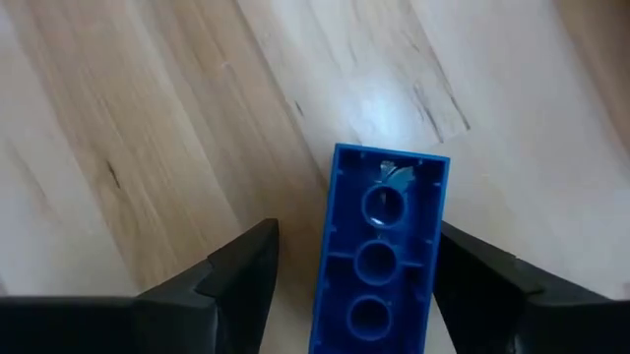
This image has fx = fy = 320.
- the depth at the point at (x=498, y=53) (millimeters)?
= 103
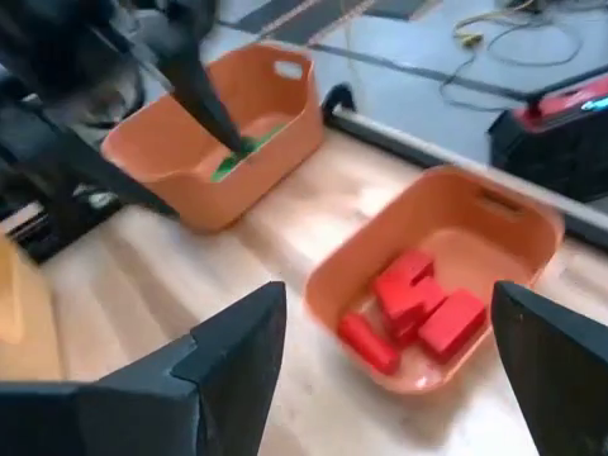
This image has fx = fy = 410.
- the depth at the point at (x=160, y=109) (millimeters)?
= 599
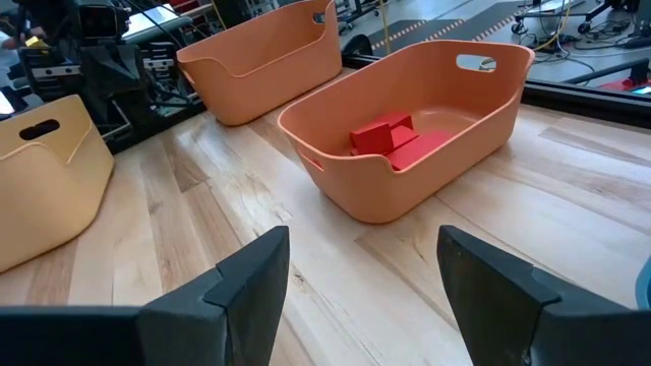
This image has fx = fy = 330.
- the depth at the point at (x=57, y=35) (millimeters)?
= 456
